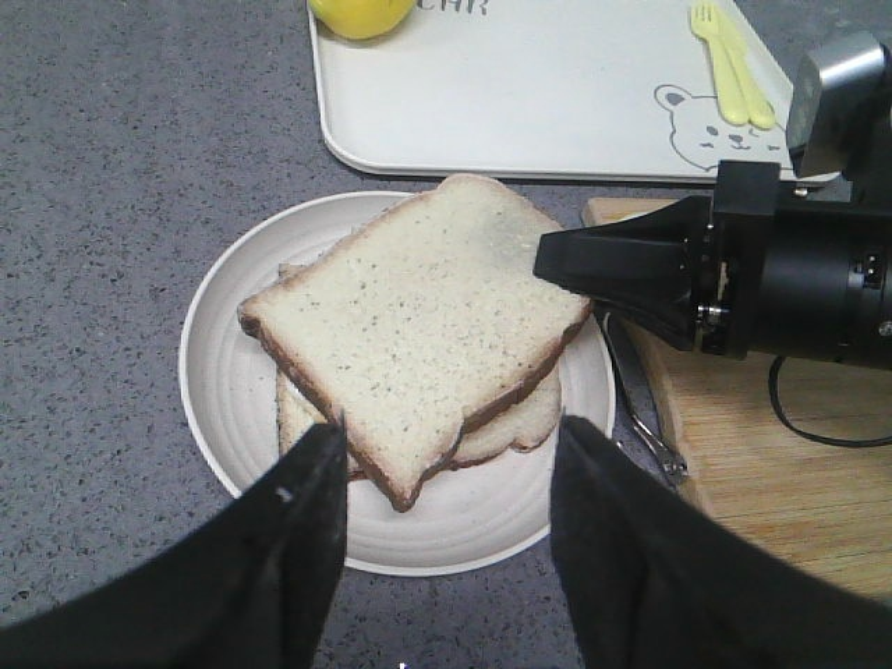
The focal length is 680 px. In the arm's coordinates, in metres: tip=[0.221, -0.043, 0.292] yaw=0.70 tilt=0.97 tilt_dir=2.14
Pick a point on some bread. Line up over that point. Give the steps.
Bread: pixel (423, 326)
Spot straight below the gripper: (332, 653)
Error right in the picture ≈ 0.021 m
Error up in the picture ≈ 0.124 m
Picture right, in the arm's axes = (cos(yaw), sin(yaw)) = (cos(0.70), sin(0.70)) = (0.765, 0.644)
Picture up, in the arm's axes = (-sin(yaw), cos(yaw)) = (-0.644, 0.765)
Move = error right × picture right + error up × picture up = 0.021 × (0.765, 0.644) + 0.124 × (-0.644, 0.765) = (-0.064, 0.108) m
Goal = tip + move = (0.221, -0.043) + (-0.064, 0.108) = (0.157, 0.065) m
Length of the move = √((-0.064)² + 0.108²) = 0.126 m
Lined up before the move (within 0.02 m)? 0.126 ≥ 0.02, so no
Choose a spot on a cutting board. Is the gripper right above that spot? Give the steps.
Cutting board: pixel (813, 502)
Spot straight below the gripper: (332, 653)
Error right in the picture ≈ 0.215 m
Error up in the picture ≈ 0.072 m
Picture right, in the arm's axes = (cos(yaw), sin(yaw)) = (cos(0.70), sin(0.70)) = (0.765, 0.644)
Picture up, in the arm's axes = (-sin(yaw), cos(yaw)) = (-0.644, 0.765)
Move = error right × picture right + error up × picture up = 0.215 × (0.765, 0.644) + 0.072 × (-0.644, 0.765) = (0.118, 0.194) m
Goal = tip + move = (0.221, -0.043) + (0.118, 0.194) = (0.339, 0.151) m
Length of the move = √(0.118² + 0.194²) = 0.227 m
Lined up (within 0.02 m)? 0.227 ≥ 0.02, so no
